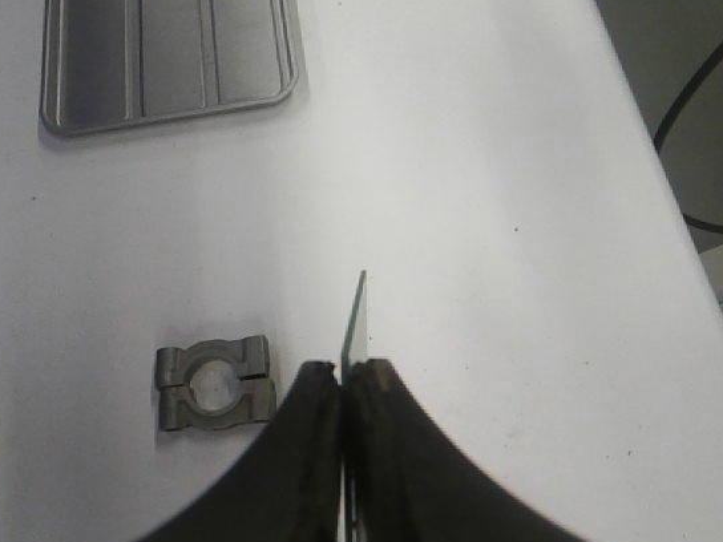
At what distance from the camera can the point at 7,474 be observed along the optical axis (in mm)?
300

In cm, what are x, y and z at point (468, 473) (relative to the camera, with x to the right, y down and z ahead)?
(1.3, 2.5, 8.2)

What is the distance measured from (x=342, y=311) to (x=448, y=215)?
75 mm

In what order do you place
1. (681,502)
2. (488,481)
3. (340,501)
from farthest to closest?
1. (681,502)
2. (340,501)
3. (488,481)

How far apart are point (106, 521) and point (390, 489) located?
0.255 metres

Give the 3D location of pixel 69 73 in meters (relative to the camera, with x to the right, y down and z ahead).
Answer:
(-0.174, -0.118, 0.384)

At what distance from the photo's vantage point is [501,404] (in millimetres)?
303

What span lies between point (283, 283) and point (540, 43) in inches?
8.04

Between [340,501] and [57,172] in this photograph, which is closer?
[340,501]

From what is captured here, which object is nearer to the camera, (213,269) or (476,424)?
(476,424)

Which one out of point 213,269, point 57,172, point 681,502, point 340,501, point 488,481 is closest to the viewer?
point 488,481

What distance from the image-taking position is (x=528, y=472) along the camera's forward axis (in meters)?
0.291

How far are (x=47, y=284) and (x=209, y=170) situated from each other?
103mm

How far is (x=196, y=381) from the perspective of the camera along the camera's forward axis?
1.014 ft

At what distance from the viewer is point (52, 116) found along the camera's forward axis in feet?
1.204

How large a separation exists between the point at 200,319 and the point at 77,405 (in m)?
0.069

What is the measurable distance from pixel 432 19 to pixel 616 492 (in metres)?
0.274

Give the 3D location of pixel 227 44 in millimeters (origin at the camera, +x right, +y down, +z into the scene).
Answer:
(-80, -135, 386)

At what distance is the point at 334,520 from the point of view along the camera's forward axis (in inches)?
3.48

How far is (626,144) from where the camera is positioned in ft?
1.149

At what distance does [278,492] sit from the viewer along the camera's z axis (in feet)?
0.252

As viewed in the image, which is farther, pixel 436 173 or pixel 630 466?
pixel 436 173

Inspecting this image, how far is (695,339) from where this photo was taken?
310mm
